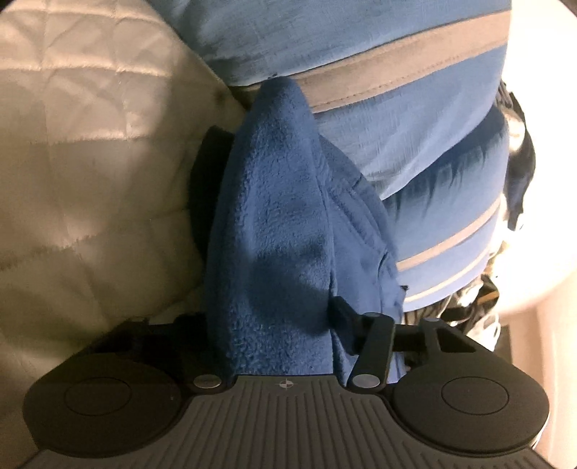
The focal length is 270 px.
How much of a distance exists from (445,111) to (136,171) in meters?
0.276

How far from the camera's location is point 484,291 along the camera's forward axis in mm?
997

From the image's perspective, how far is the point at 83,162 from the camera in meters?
0.083

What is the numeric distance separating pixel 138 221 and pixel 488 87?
37.0 centimetres

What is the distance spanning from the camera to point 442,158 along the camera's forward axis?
317mm

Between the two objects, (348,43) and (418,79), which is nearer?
(348,43)

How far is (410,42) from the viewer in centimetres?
14.0

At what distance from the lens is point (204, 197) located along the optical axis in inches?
5.79

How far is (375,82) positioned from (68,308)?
0.232 m

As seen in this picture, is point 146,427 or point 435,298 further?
point 435,298

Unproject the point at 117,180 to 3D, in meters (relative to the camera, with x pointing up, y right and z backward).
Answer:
(0.027, -0.075, -0.098)

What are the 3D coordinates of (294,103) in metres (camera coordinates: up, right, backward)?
(0.075, 0.005, -0.132)

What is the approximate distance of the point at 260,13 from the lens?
11.5 cm

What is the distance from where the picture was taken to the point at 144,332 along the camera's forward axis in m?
0.083

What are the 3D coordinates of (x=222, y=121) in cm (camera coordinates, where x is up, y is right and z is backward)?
(8.5, -4.5, -17.2)

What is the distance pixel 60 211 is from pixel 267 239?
0.295 ft

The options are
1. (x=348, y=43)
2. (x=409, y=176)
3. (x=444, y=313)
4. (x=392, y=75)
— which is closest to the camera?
(x=348, y=43)

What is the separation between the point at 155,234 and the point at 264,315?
0.064 m

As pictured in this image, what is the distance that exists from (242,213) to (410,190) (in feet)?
1.030

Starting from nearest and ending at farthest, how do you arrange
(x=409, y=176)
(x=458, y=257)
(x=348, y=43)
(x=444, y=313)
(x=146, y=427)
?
(x=146, y=427) < (x=348, y=43) < (x=409, y=176) < (x=458, y=257) < (x=444, y=313)

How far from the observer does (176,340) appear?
85 mm

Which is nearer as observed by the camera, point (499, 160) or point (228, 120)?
point (228, 120)

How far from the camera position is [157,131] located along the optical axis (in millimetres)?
121
